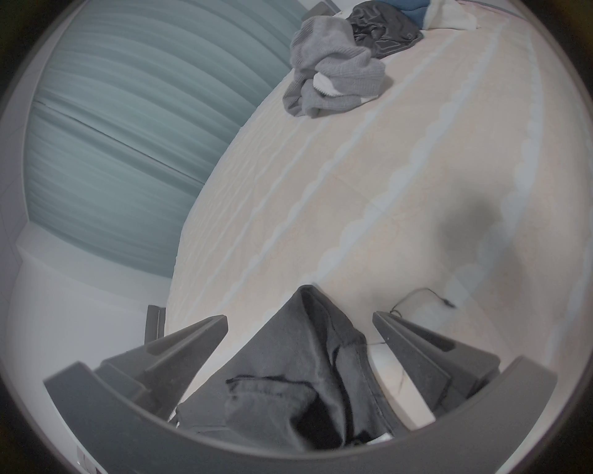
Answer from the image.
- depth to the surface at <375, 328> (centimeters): 8.6
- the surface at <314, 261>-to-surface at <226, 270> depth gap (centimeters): 11.7
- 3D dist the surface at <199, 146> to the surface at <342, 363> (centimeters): 149.7
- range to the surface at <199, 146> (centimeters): 105.6
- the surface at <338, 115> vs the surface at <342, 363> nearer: surface at <342, 363>
